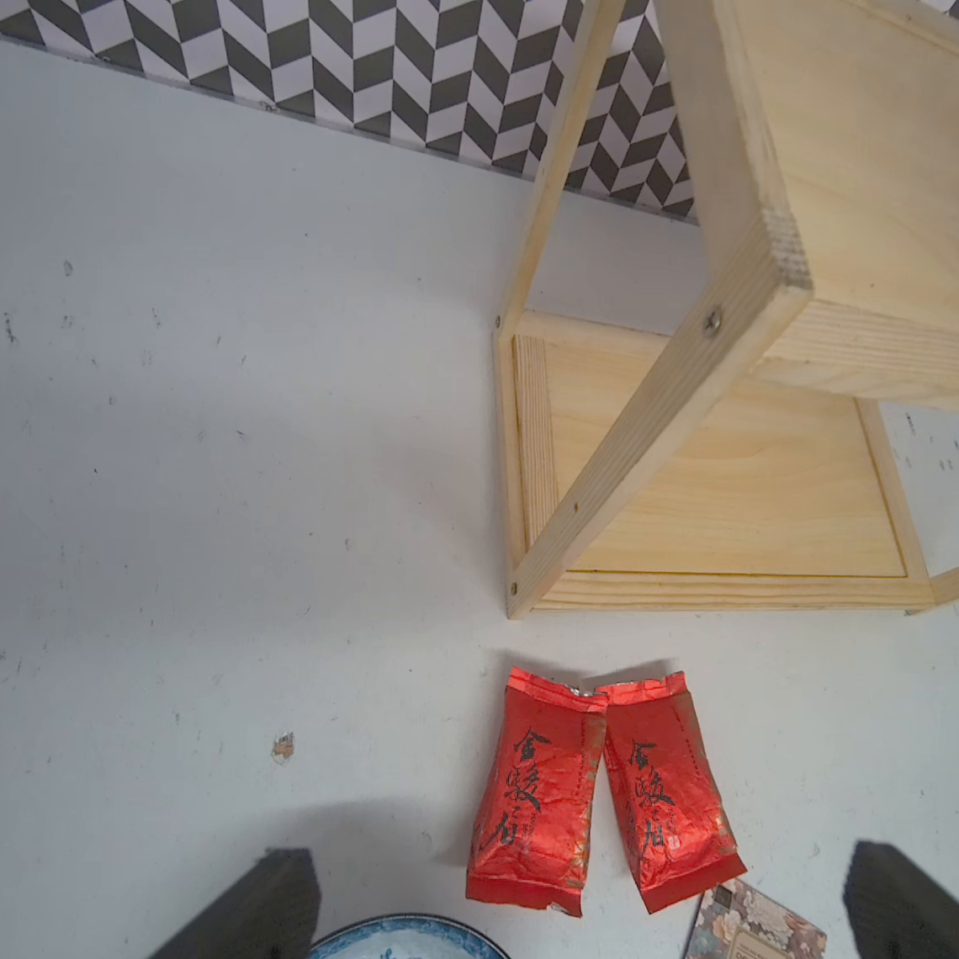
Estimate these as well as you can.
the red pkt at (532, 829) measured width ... 50 millimeters.
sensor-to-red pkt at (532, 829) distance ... 260 millimeters.
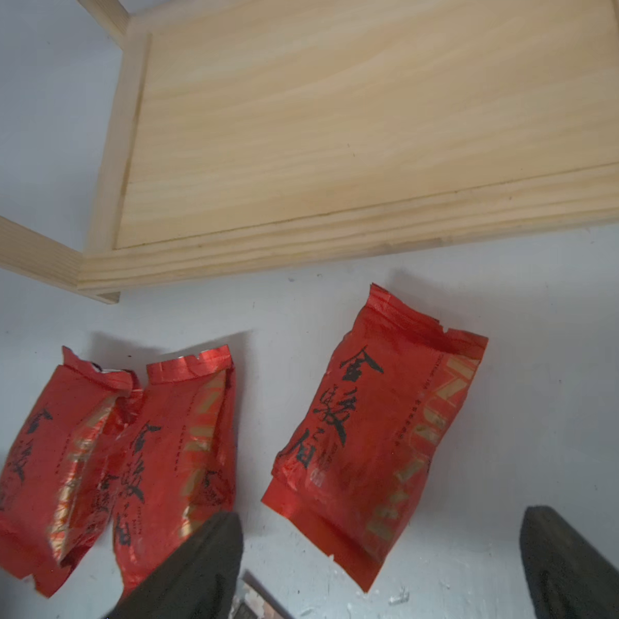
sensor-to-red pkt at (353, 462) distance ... 125 millimeters.
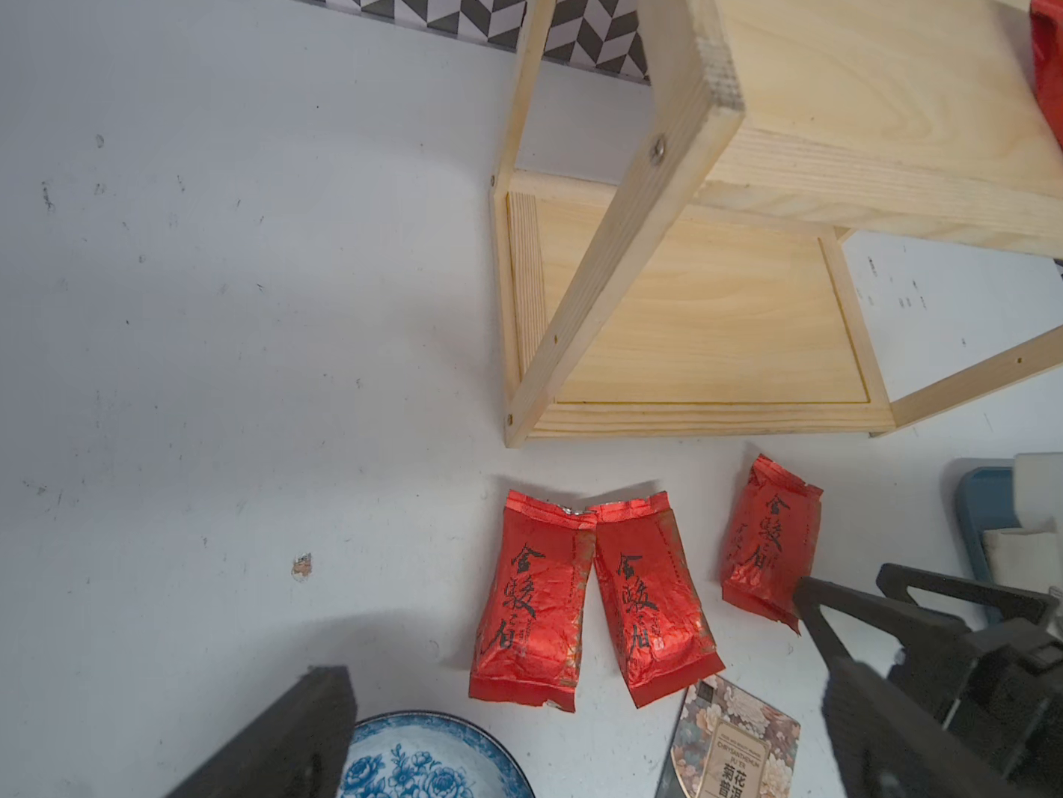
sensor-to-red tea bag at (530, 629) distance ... 256 millimeters.
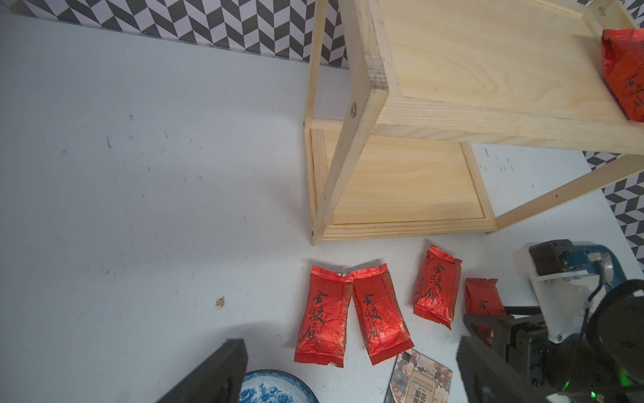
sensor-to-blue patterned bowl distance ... 228 millimeters.
